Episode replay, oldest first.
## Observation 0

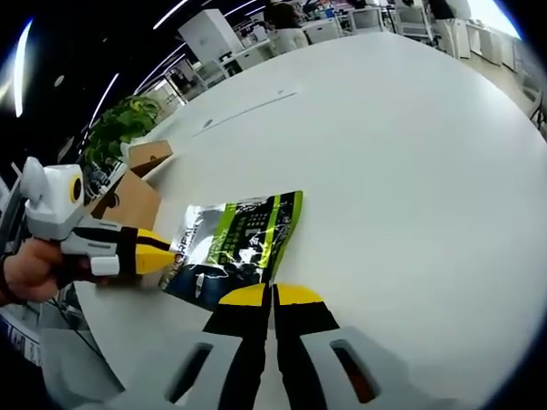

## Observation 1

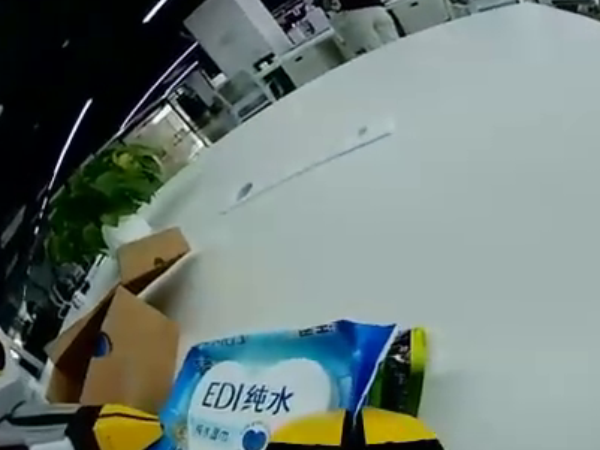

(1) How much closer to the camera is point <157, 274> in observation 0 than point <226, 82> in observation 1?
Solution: 2859 mm
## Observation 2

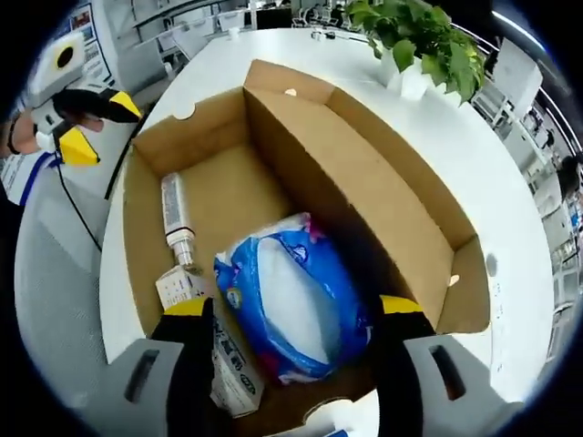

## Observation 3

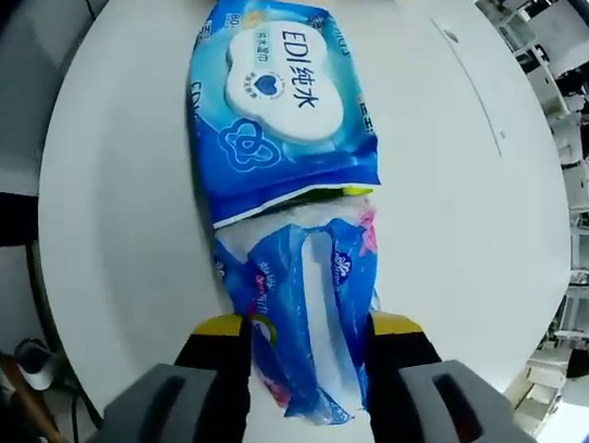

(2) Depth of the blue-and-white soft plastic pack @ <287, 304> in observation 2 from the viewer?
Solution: 118 mm
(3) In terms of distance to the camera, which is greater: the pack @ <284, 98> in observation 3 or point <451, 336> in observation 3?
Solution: point <451, 336> in observation 3
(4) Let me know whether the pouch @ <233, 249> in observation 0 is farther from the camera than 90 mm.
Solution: yes
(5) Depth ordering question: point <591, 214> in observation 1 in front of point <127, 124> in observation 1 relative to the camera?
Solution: yes
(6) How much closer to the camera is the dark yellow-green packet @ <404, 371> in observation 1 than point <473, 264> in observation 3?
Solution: 44 mm
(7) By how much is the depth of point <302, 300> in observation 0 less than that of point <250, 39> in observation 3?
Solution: 35 mm
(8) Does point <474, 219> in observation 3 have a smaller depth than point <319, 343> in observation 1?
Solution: no
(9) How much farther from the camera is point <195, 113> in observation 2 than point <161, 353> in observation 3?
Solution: 49 mm
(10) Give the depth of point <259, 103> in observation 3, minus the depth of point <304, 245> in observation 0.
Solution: -34 mm
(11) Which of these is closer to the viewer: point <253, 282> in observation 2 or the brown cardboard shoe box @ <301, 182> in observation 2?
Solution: point <253, 282> in observation 2
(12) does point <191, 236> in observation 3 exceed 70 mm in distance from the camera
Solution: yes
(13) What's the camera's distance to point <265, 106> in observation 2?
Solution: 164 mm
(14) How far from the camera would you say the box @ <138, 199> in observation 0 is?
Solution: 264 mm
